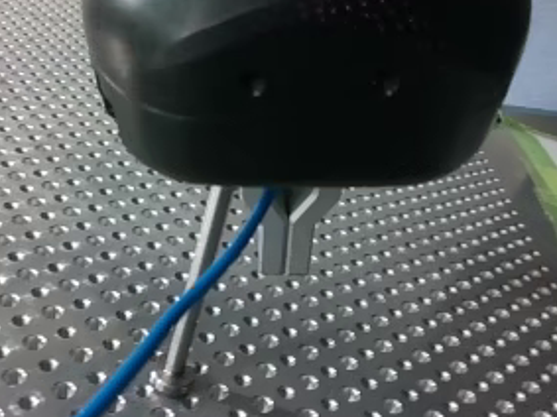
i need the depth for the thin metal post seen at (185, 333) Approximately 23.3 cm.
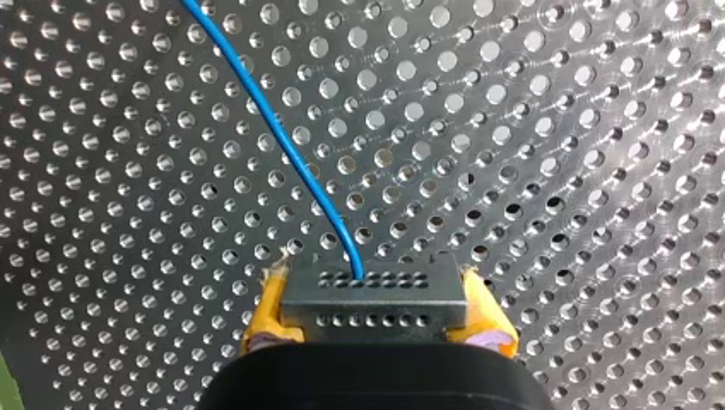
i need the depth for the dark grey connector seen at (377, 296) Approximately 11.4 cm.
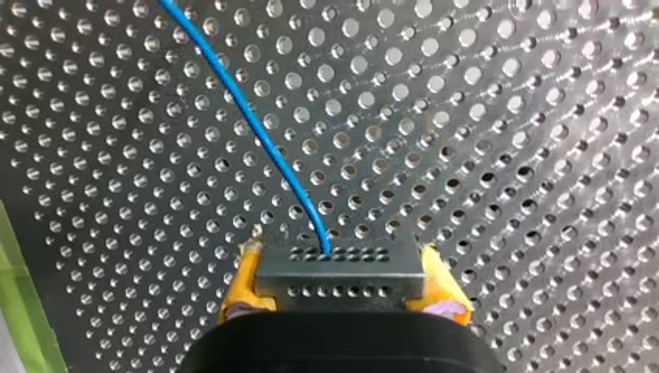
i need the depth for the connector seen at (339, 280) Approximately 11.2 cm.
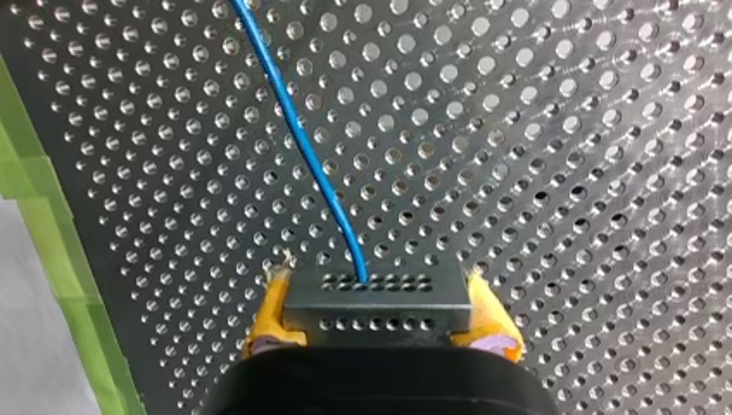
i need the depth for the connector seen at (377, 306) Approximately 11.2 cm.
